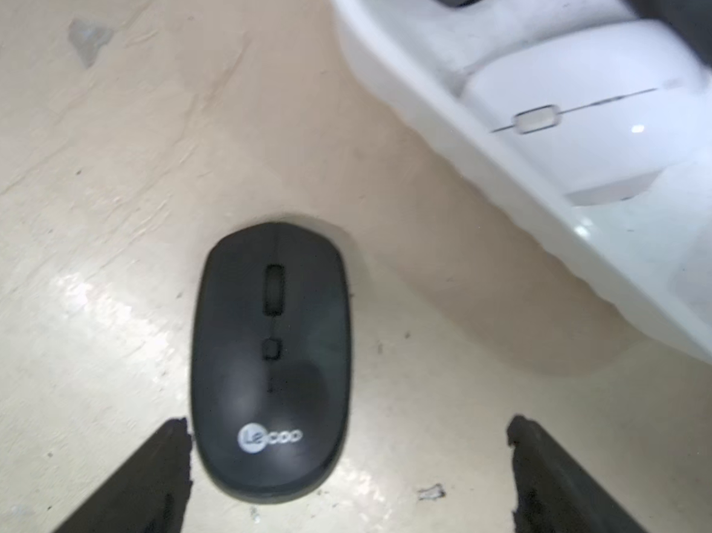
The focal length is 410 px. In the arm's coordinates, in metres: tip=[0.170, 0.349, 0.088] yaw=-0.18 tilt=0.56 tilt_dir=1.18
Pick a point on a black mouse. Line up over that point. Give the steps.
Black mouse: at (271, 326)
Going straight down, the gripper lands at: (334, 379)
Gap right in the picture ≈ -0.022 m
Gap up in the picture ≈ 0.017 m
Picture right, in the arm's axes = (cos(yaw), sin(yaw)) = (cos(-0.18), sin(-0.18)) = (0.984, -0.179)
Picture up, in the arm's axes = (-sin(yaw), cos(yaw)) = (0.179, 0.984)
Move = gap right · picture right + gap up · picture up = -0.022 · (0.984, -0.179) + 0.017 · (0.179, 0.984) = (-0.019, 0.021) m
New position = tip + move = (0.170, 0.349) + (-0.019, 0.021) = (0.151, 0.370) m
Length of the move = √((-0.019)² + 0.021²) = 0.028 m
Lined up before moving (within 0.02 m)? 0.028 ≥ 0.02, so no
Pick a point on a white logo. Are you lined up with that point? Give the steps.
White logo: at (255, 436)
Going straight down, the gripper lands at: (334, 379)
Gap right in the picture ≈ -0.026 m
Gap up in the picture ≈ -0.017 m
Picture right, in the arm's axes = (cos(yaw), sin(yaw)) = (cos(-0.18), sin(-0.18)) = (0.984, -0.179)
Picture up, in the arm's axes = (-sin(yaw), cos(yaw)) = (0.179, 0.984)
Move = gap right · picture right + gap up · picture up = -0.026 · (0.984, -0.179) + (-0.017) · (0.179, 0.984) = (-0.029, -0.012) m
New position = tip + move = (0.170, 0.349) + (-0.029, -0.012) = (0.141, 0.337) m
Length of the move = √((-0.029)² + (-0.012)²) = 0.031 m
Lined up (within 0.02 m)? 0.031 ≥ 0.02, so no
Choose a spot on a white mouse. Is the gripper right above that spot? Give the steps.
White mouse: at (594, 99)
Going straight down, the gripper lands at: (334, 379)
Gap right in the picture ≈ 0.097 m
Gap up in the picture ≈ 0.097 m
Picture right, in the arm's axes = (cos(yaw), sin(yaw)) = (cos(-0.18), sin(-0.18)) = (0.984, -0.179)
Picture up, in the arm's axes = (-sin(yaw), cos(yaw)) = (0.179, 0.984)
Move = gap right · picture right + gap up · picture up = 0.097 · (0.984, -0.179) + 0.097 · (0.179, 0.984) = (0.113, 0.078) m
New position = tip + move = (0.170, 0.349) + (0.113, 0.078) = (0.283, 0.427) m
Length of the move = √(0.113² + 0.078²) = 0.137 m
Lined up (within 0.02 m)? 0.137 ≥ 0.02, so no
